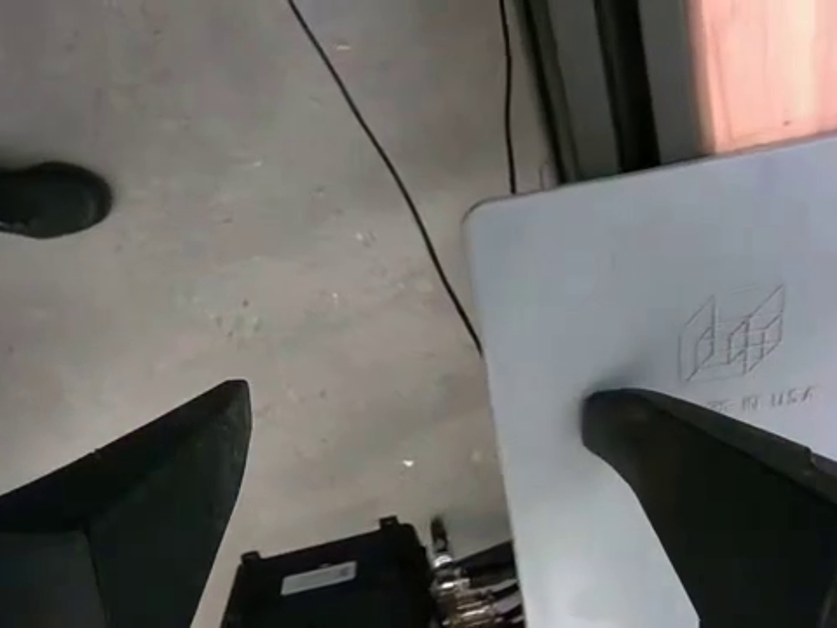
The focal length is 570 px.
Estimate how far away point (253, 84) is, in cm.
84.8
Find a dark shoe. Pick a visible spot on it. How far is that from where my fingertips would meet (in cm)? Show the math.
Where the fingertips would meet: at (450, 412), depth ~ 10.9 cm
Dark shoe: at (42, 201), depth ~ 85.1 cm
Forward = object depth - fingertip depth = 85.1 - 10.9 = 74.2 cm
Right of the fingertips ~ -54.5 cm
Down from the fingertips ~ -19.2 cm
Total distance = sqrt(forward**2 + right**2 + down**2) = sqrt(74.2**2 + (-54.5)**2 + (-19.2)**2) = 94.0 cm
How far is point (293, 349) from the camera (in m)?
1.025
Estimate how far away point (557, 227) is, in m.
0.098
